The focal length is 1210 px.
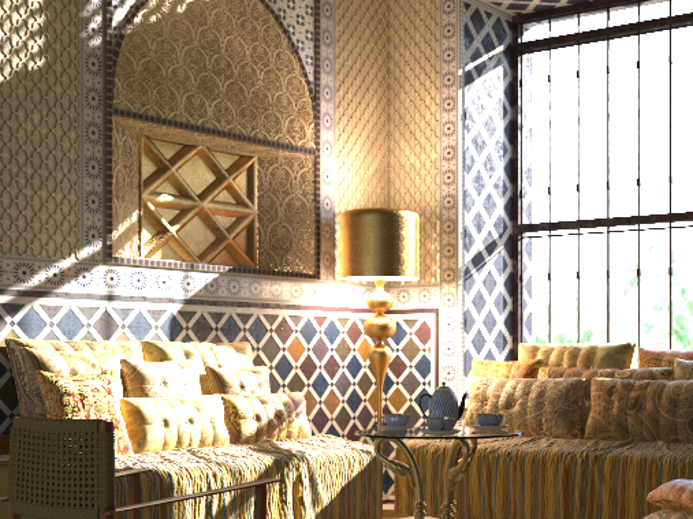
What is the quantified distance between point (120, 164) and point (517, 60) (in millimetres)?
4619

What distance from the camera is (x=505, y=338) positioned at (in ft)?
40.0

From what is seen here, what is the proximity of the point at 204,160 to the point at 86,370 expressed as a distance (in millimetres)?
2690

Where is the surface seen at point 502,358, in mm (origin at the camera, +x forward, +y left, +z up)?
(12130, -1574, -1000)

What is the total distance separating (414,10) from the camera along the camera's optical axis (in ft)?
39.9

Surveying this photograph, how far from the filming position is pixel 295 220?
37.0 ft

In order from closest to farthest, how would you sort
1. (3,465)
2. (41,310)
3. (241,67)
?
(3,465)
(41,310)
(241,67)

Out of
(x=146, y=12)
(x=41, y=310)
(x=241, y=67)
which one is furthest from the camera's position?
(x=241, y=67)

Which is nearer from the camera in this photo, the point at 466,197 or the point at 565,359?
the point at 565,359

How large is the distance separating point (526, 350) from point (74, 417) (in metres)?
4.30

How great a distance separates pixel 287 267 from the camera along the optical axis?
11214 millimetres

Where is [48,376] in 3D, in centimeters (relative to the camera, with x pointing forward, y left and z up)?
(827, 199, -79)

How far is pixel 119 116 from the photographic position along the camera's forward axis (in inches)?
382

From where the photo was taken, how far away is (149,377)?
29.7ft

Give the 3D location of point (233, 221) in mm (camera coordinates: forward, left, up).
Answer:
(10981, 1002, 326)

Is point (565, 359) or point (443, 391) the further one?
point (565, 359)

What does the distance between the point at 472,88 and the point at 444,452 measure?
12.6ft

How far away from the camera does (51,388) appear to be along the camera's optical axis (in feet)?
27.1

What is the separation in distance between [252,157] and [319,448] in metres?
2.96

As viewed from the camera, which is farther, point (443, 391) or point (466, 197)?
point (466, 197)

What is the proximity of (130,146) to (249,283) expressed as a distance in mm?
1561

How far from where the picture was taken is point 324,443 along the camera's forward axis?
9.82 m

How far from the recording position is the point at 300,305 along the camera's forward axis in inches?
438
